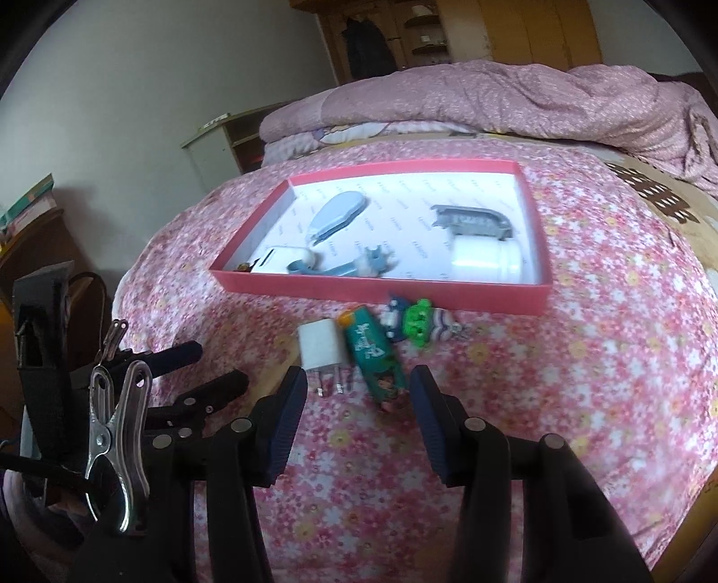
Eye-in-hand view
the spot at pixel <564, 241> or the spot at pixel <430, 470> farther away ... the spot at pixel <564, 241>
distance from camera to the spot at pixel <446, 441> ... 66 mm
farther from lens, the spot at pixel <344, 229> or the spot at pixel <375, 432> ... the spot at pixel <344, 229>
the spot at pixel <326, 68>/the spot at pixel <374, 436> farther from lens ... the spot at pixel <326, 68>
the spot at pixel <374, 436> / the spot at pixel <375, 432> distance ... 2 mm
